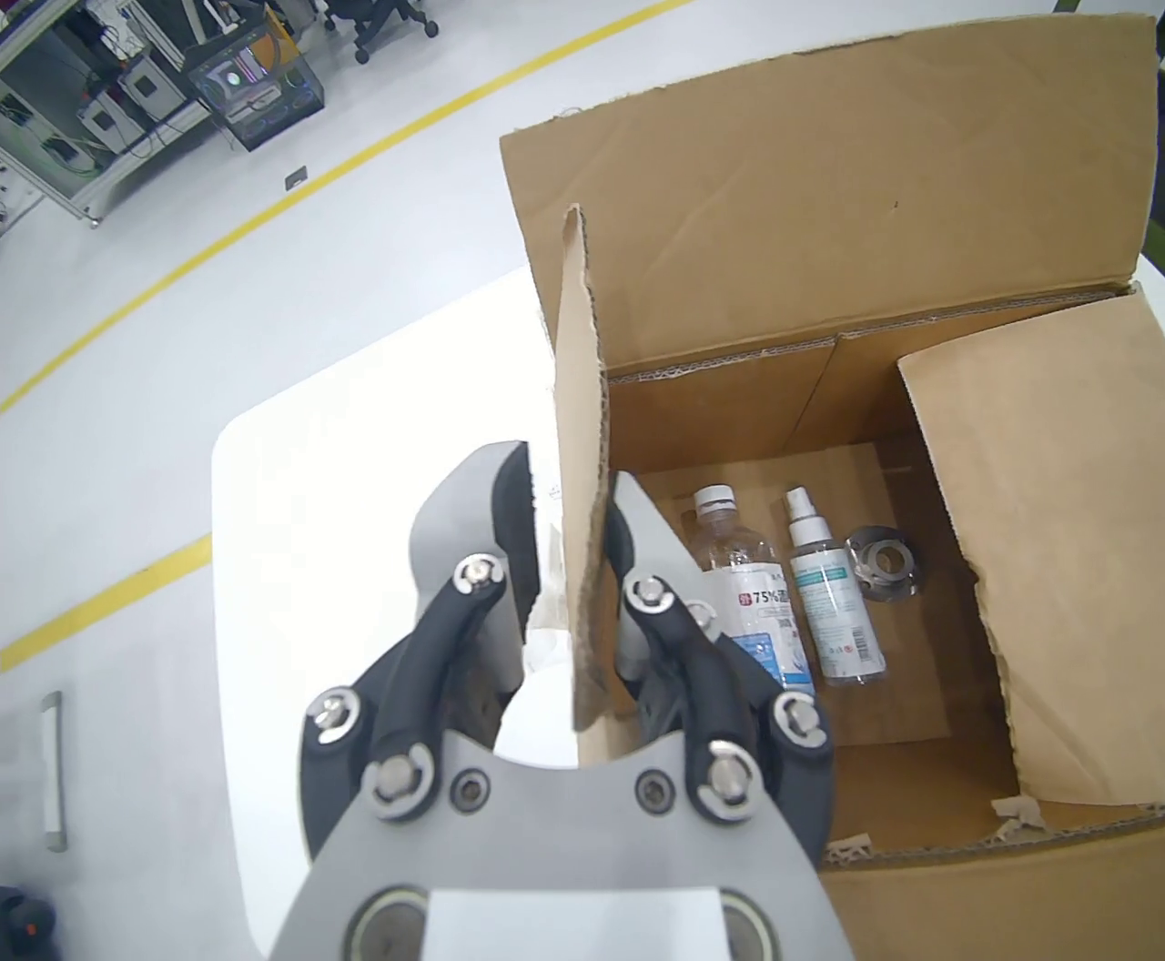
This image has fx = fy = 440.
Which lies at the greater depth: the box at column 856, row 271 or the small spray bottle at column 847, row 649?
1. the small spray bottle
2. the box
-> 1
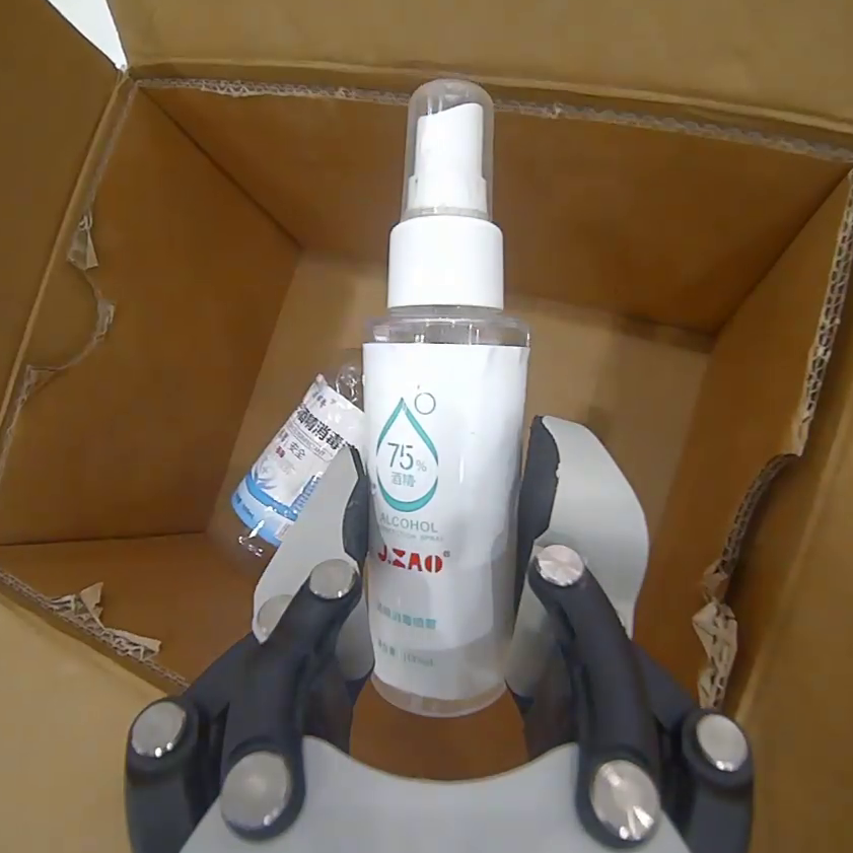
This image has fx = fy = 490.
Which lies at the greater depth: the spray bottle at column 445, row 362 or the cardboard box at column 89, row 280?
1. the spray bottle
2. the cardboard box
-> 2
